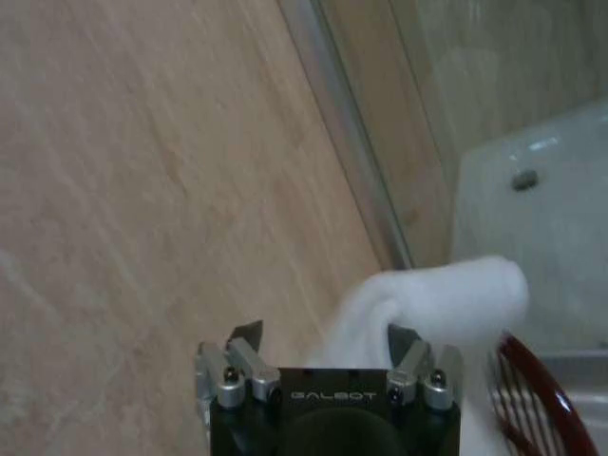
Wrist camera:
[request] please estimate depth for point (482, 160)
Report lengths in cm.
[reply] 112.6
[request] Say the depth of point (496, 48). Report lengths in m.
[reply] 1.041
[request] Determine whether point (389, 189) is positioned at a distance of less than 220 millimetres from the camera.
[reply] no
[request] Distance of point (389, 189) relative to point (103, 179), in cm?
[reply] 39.7
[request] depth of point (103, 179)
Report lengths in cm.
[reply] 22.1
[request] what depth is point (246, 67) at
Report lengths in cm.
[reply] 35.1
